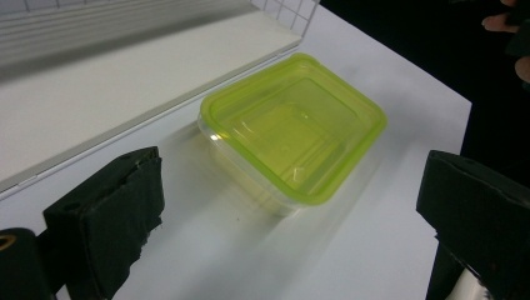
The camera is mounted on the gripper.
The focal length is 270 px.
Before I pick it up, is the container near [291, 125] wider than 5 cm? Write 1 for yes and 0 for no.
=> 1
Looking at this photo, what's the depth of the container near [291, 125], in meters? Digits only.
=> 0.277
